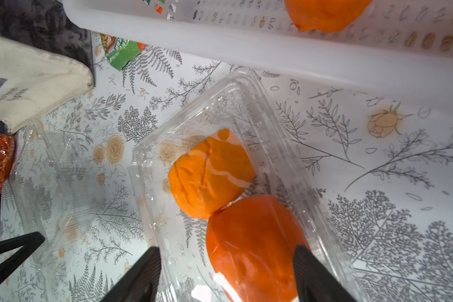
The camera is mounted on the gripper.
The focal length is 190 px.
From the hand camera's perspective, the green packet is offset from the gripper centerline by 3 inches up.
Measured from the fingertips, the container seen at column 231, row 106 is 5 inches away.
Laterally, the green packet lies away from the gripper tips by 6 inches to the left.
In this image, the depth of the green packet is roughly 11 inches.
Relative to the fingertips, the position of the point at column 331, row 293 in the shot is lower.
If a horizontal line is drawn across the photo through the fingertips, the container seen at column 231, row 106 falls above it.
